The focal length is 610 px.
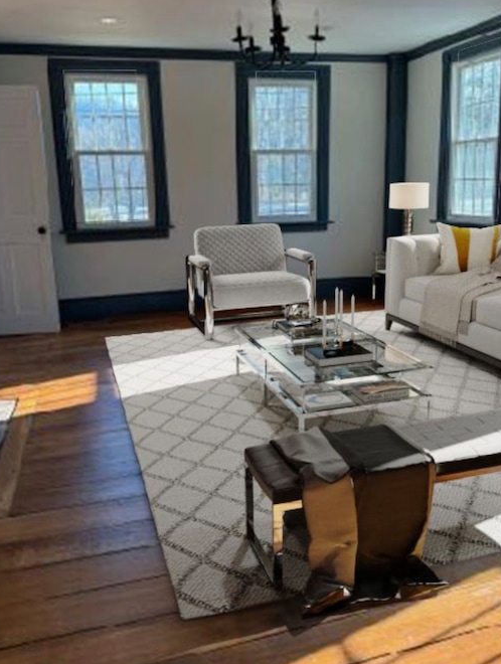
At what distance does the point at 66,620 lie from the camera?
193 centimetres

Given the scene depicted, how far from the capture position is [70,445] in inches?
126

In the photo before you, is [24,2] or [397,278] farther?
[397,278]

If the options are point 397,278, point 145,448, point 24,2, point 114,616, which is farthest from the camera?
point 397,278

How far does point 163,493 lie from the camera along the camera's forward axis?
2653 millimetres

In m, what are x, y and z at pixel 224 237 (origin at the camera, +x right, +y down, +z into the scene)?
(-0.23, -0.86, 5.52)

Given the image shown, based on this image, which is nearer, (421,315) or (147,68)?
(421,315)

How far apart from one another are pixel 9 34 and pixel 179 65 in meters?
1.52

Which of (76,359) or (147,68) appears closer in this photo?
(76,359)

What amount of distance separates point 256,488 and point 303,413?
39 centimetres

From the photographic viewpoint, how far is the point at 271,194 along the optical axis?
634 cm

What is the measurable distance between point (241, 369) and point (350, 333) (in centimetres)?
87

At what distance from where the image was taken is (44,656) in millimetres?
1775

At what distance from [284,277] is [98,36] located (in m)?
2.61

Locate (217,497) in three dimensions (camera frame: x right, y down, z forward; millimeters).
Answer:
(-135, 692, 2608)

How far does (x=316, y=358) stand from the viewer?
3.22 meters

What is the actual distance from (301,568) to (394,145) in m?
5.23

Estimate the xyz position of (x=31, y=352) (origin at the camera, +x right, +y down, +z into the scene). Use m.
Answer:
(-1.73, 0.16, 4.92)

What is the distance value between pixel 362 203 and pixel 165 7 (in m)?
3.09

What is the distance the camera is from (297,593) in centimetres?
200

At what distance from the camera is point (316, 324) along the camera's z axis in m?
3.94

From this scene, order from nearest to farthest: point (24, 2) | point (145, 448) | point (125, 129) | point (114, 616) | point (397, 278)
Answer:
point (114, 616) → point (145, 448) → point (24, 2) → point (397, 278) → point (125, 129)

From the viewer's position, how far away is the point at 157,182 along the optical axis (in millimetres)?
5958
